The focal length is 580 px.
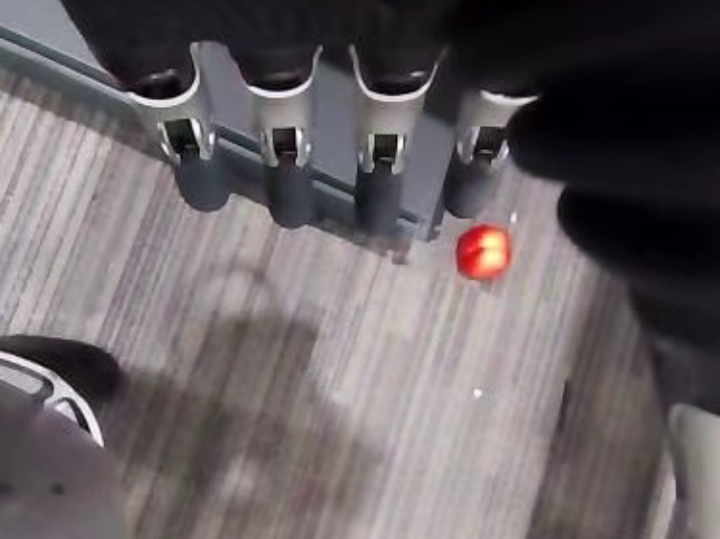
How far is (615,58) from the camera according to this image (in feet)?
0.201

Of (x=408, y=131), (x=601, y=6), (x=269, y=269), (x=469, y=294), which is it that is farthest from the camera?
(x=469, y=294)

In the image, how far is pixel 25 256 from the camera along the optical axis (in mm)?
550

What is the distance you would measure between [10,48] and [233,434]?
369 mm

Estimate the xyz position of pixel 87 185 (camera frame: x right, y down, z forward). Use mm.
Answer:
(-262, -79, 578)

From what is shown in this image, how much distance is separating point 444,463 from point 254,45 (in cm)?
60.7

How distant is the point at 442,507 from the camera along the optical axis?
0.623 m

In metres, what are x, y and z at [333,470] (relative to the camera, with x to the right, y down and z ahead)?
(-0.029, 0.215, 0.598)

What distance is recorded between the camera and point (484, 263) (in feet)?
2.116

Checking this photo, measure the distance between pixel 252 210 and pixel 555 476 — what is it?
46.5 centimetres

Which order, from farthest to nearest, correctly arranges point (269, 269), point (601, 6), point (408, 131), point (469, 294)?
1. point (469, 294)
2. point (269, 269)
3. point (408, 131)
4. point (601, 6)

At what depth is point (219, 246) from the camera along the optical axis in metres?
0.606

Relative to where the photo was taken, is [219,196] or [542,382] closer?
[219,196]

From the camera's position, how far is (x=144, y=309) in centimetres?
57.3

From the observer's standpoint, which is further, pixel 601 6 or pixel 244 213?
pixel 244 213

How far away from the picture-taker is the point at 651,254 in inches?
2.88

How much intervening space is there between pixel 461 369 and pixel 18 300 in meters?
0.459

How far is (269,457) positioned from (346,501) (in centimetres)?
9.7

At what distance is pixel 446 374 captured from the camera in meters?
0.656

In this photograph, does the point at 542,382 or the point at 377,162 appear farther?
the point at 542,382

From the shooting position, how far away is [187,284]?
0.589 metres

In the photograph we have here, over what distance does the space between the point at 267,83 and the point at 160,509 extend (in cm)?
52.7

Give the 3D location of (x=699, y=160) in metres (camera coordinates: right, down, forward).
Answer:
(0.034, -0.011, 0.062)
